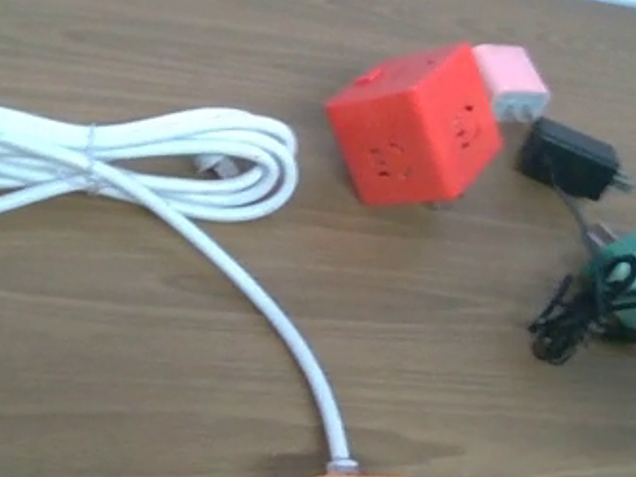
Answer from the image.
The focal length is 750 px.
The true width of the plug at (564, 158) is 3.7 cm.
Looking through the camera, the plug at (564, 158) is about 42.7 cm away.
